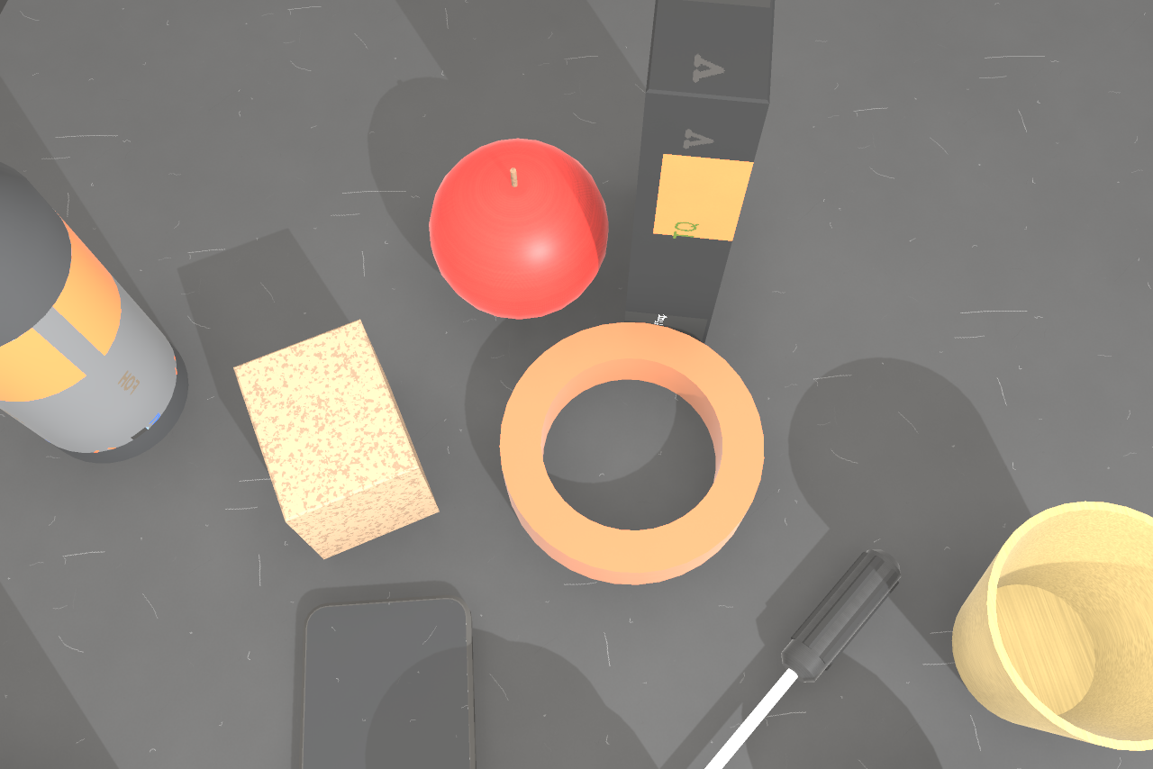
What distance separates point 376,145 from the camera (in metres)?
0.522

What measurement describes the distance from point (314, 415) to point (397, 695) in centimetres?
11.6

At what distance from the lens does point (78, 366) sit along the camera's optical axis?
1.268 ft

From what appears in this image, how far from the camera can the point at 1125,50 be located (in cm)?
54.3

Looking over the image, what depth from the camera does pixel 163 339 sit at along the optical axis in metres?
0.453

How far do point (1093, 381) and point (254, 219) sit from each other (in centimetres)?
39.9

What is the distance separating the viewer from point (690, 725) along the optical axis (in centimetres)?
41.8

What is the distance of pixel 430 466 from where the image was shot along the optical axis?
45.9cm

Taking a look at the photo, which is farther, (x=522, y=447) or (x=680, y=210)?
(x=522, y=447)

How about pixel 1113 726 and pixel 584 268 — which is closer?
pixel 1113 726

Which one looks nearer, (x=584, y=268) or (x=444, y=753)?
(x=444, y=753)

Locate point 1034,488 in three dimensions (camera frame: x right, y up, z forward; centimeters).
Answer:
(19.9, -4.5, 45.5)

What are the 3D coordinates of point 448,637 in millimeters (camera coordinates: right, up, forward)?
(-52, -102, 423)

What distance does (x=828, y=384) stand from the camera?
0.473 m

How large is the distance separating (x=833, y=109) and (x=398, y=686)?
0.347 metres

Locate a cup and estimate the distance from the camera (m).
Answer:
[1066,627], 0.428 m

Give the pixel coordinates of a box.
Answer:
[696,154]

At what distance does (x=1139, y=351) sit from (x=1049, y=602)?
0.429ft

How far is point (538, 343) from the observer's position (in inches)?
18.94
